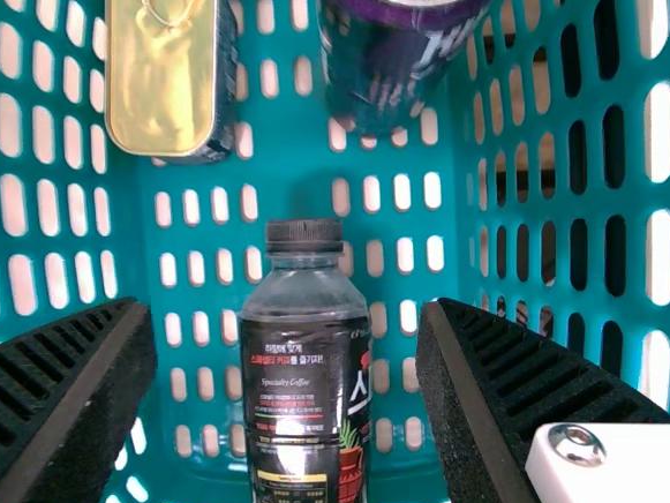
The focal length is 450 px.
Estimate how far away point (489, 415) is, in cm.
7.9
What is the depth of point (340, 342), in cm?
20.6
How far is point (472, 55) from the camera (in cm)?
23.1
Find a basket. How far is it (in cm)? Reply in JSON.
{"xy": [528, 201], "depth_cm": 18.8}
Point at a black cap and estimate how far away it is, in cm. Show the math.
Location: (287, 235)
Opposite edges: (266, 236), (341, 235)
Span in the image = sqrt((341 - 266)^2 + (236 - 235)^2) = 75 px
True span: about 3.7 cm
Distance from the camera = focal length * true span / span in the image = 450 * 3.7 / 75 = 22.2 cm
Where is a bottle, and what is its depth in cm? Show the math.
Location: (306, 329)
Opposite edges: (243, 386), (370, 384)
Span in the image = sqrt((370 - 243)^2 + (386 - 384)^2) = 127 px
True span: about 6.1 cm
Distance from the camera = focal length * true span / span in the image = 450 * 6.1 / 127 = 21.6 cm
